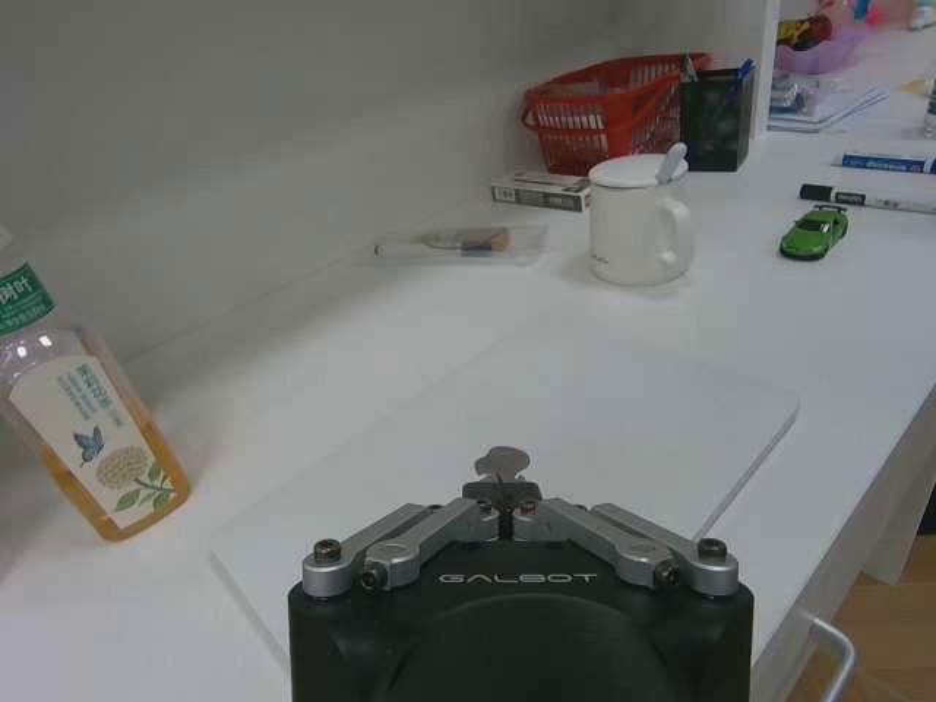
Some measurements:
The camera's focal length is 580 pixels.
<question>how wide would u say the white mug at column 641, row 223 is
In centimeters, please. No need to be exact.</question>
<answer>About 9cm</answer>
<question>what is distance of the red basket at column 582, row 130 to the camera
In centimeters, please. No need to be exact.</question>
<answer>About 72cm</answer>
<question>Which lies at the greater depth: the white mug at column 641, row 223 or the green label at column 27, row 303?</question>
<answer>The white mug</answer>
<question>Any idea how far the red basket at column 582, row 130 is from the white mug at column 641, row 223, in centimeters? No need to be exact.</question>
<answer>About 29cm</answer>
